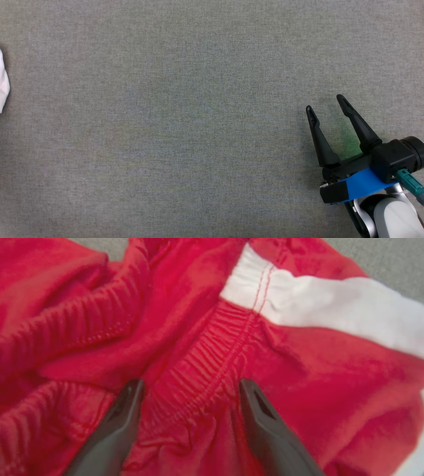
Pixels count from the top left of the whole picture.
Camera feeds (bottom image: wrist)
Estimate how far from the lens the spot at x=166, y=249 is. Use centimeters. roughly 12.5 cm
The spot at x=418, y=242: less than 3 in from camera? no
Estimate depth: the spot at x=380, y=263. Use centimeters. roughly 12.4 cm
